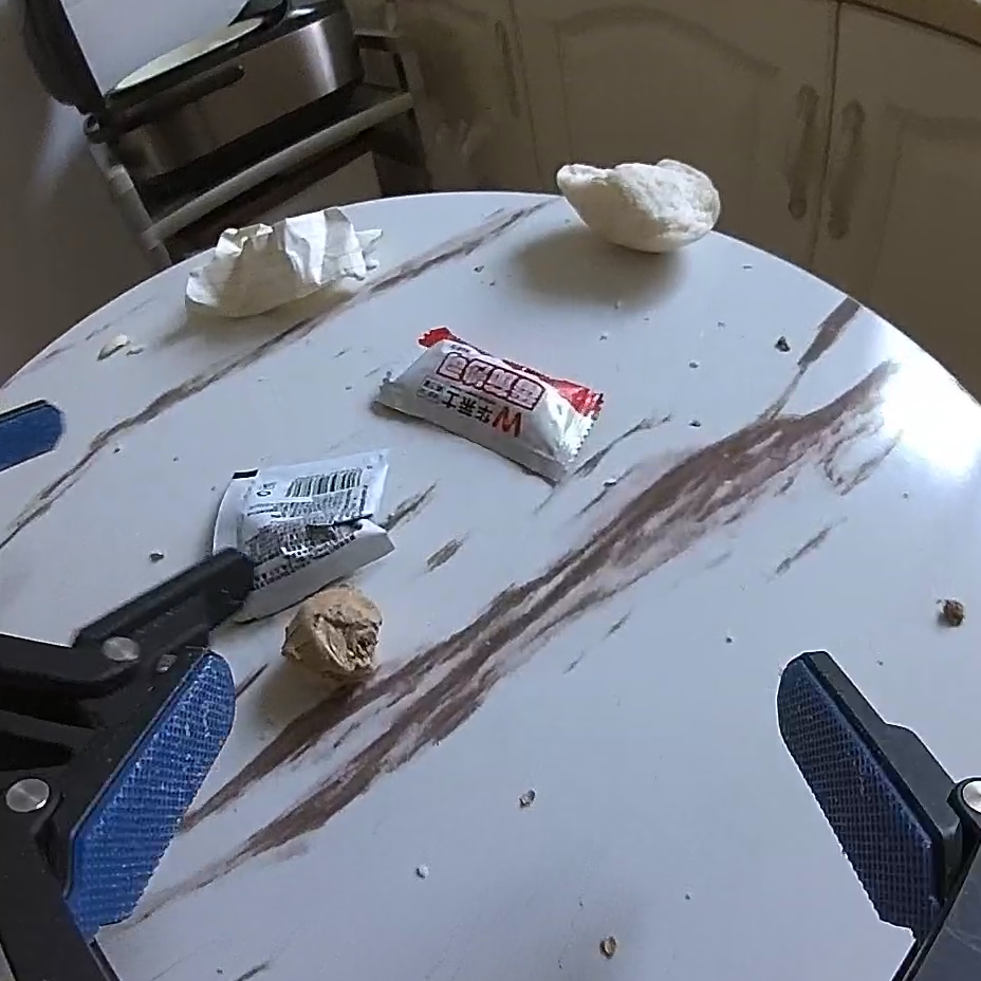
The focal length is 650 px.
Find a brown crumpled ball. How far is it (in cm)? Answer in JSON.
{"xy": [332, 636], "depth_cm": 15.7}
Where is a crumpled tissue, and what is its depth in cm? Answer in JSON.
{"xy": [281, 266], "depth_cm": 26.3}
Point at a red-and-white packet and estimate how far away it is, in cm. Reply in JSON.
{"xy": [493, 410], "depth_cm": 21.1}
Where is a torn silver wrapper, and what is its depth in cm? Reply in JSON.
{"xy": [301, 519], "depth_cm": 19.0}
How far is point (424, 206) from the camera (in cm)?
31.6
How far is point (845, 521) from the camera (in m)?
0.171
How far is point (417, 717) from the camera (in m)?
0.160
